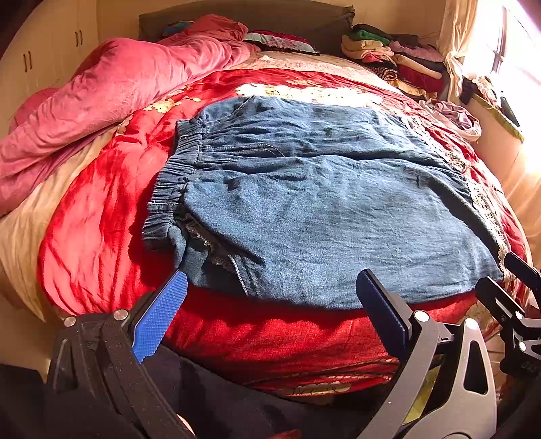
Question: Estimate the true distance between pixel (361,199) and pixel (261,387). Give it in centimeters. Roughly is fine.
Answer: 22

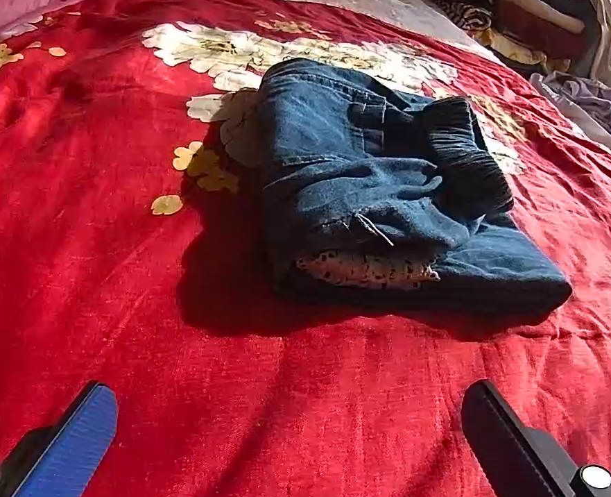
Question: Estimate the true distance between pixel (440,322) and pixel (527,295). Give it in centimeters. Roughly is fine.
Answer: 6

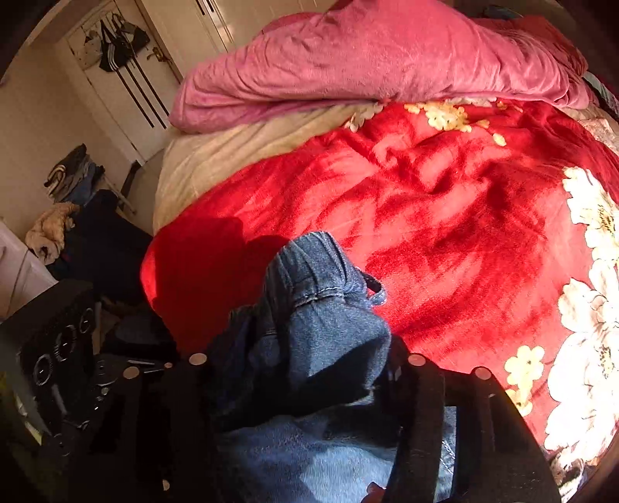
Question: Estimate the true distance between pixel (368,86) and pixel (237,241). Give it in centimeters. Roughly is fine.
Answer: 27

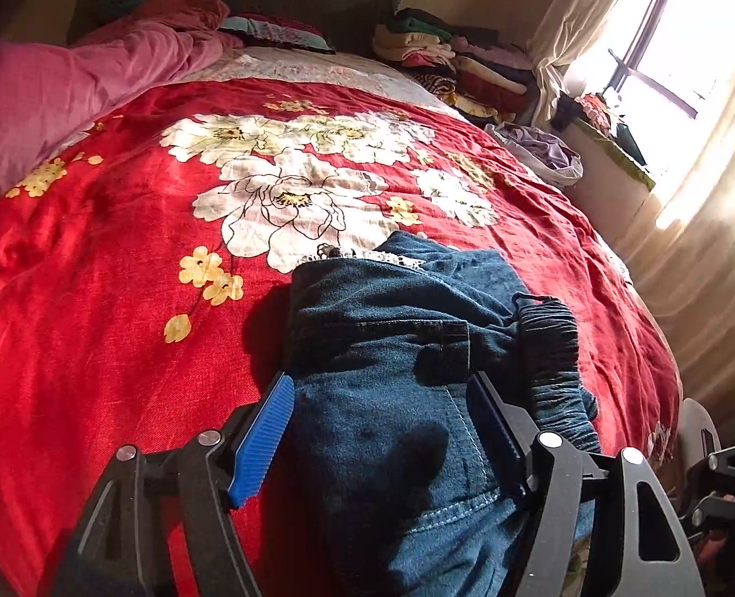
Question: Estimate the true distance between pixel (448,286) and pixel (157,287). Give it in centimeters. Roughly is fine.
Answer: 17

